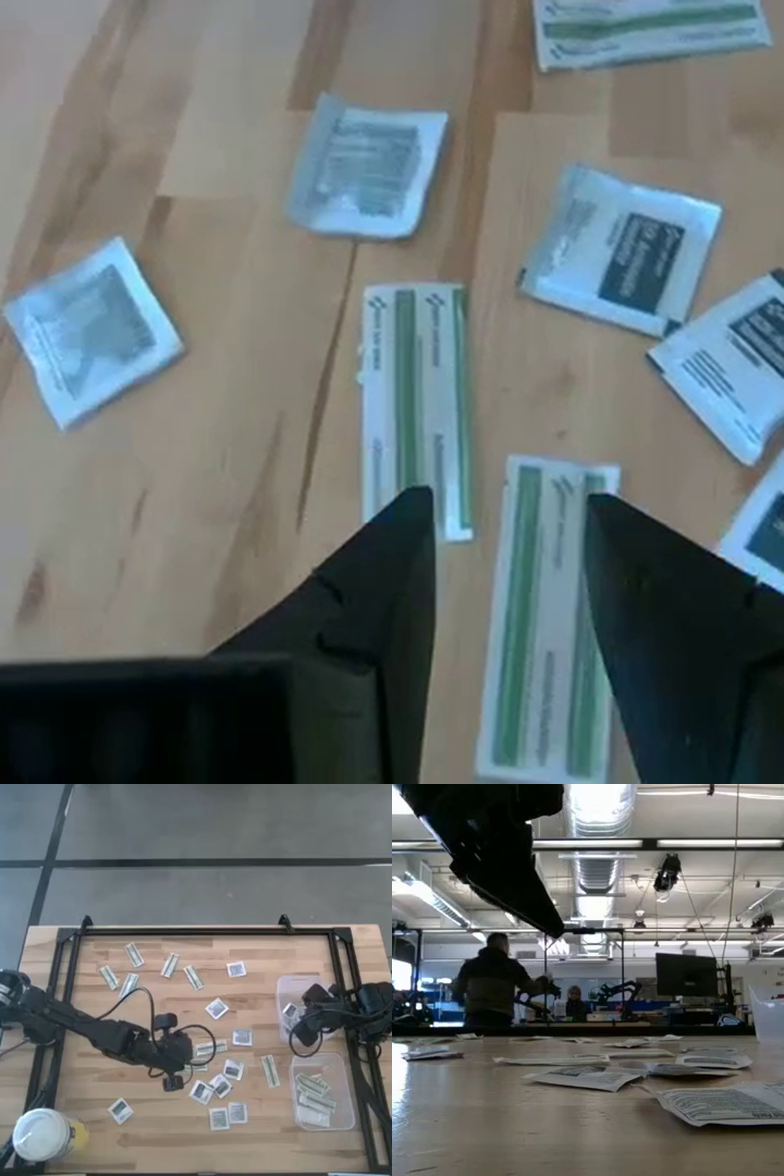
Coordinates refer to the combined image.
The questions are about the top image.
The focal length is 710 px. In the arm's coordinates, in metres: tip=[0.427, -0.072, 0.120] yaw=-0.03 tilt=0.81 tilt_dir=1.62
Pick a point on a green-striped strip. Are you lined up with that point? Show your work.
Green-striped strip: pixel (553, 610)
Spot straight below the gripper: (517, 625)
Offset right in the picture ≈ 0.010 m
Offset up in the picture ≈ 0.004 m
Picture right, in the arm's axes = (cos(yaw), sin(yaw)) = (cos(-0.03), sin(-0.03)) = (1.000, -0.030)
Picture up, in the arm's axes = (-sin(yaw), cos(yaw)) = (0.030, 1.000)
Move = offset right * picture right + offset up * picture up = 0.010 * (1.000, -0.030) + 0.004 * (0.030, 1.000) = (0.010, 0.004) m
Goal = tip + move = (0.427, -0.072) + (0.010, 0.004) = (0.437, -0.068) m
Distance to move = sqrt(0.010^2 + 0.004^2) = 0.011 m
Lined up (within 0.02 m)? 0.011 < 0.02, so yes
